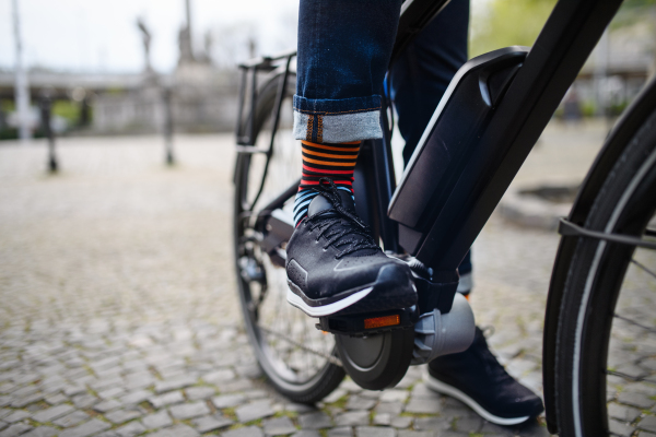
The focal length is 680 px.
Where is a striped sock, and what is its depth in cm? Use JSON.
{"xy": [324, 168], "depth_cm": 128.2}
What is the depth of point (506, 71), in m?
1.201
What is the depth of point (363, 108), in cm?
120.6
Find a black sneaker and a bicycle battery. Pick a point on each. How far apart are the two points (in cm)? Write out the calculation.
Black sneaker: pixel (342, 262), depth ~ 116.3 cm
Bicycle battery: pixel (452, 148), depth ~ 125.7 cm
Gap in the image plane ~ 29.2 cm
Depth gap = 125.7 - 116.3 = 9.4 cm
Straight-line distance = sqrt(gap in the image plane**2 + depth gap**2) = sqrt(29.2**2 + 9.4**2) = 30.7 cm
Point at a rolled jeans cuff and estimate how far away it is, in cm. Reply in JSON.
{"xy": [337, 119], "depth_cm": 119.7}
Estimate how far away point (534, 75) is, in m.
1.122
